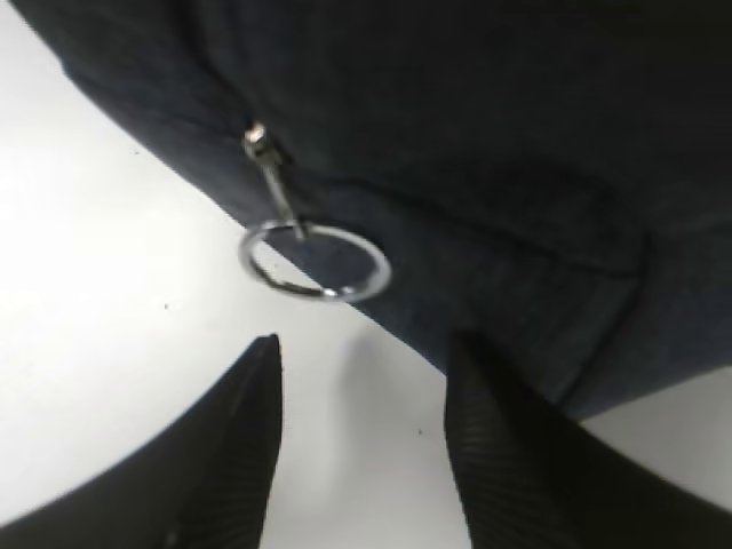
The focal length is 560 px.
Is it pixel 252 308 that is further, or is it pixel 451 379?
pixel 252 308

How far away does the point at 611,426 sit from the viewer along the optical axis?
0.147m

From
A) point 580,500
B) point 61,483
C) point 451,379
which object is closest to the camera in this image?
point 580,500

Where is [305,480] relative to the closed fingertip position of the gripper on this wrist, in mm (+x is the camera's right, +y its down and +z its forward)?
(-17, 39, 39)

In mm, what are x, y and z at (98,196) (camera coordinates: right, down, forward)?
(-103, -22, 216)

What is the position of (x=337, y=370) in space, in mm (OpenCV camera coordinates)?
(-9, 35, 170)

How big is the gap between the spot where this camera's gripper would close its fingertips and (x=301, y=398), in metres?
0.055

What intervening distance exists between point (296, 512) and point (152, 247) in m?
0.104

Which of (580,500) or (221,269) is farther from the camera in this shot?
(221,269)

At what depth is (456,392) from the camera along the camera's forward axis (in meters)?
0.109

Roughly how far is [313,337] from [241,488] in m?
0.090

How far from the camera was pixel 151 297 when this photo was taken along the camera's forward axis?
7.64 inches

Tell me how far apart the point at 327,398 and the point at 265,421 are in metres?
0.067

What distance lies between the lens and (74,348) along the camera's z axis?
0.634 feet

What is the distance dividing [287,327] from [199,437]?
0.101 m

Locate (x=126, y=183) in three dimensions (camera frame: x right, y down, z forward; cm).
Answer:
(-9.2, -2.7, 21.5)

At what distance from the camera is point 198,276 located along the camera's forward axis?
193mm

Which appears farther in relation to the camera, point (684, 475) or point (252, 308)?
point (252, 308)

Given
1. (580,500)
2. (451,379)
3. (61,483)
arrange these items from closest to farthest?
(580,500)
(451,379)
(61,483)

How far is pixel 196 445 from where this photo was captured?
0.251 ft

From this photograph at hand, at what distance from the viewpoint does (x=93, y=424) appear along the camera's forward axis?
0.181 metres

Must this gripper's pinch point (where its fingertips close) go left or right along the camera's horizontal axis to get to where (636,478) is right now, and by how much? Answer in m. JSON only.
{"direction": "right", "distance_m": 0.034}

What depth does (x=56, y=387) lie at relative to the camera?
0.189 meters

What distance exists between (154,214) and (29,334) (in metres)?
0.060

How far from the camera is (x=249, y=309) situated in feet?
0.605

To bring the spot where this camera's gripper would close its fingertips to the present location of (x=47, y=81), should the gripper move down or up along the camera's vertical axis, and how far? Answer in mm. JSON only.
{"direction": "up", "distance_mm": 100}

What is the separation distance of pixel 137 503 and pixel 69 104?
0.723 ft
